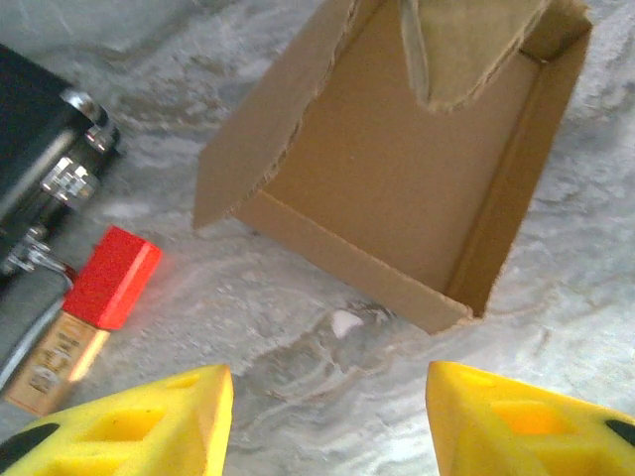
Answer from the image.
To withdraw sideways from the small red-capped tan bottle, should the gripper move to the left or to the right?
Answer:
right
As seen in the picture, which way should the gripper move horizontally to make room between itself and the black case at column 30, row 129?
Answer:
right
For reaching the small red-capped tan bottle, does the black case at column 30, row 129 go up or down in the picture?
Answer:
down
